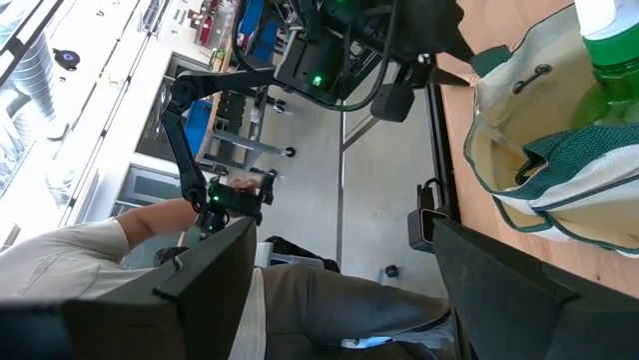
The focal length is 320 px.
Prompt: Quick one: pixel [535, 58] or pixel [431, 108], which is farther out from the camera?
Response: Pixel [431, 108].

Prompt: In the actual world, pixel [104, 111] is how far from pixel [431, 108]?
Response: 17.2 ft.

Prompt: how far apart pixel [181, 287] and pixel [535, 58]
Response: 0.9 ft.

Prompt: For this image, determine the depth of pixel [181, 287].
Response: 0.2 ft.

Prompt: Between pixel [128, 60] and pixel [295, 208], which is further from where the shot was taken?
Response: Pixel [128, 60].

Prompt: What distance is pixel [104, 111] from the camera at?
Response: 15.0 ft.

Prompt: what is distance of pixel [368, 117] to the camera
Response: 8.0 ft.

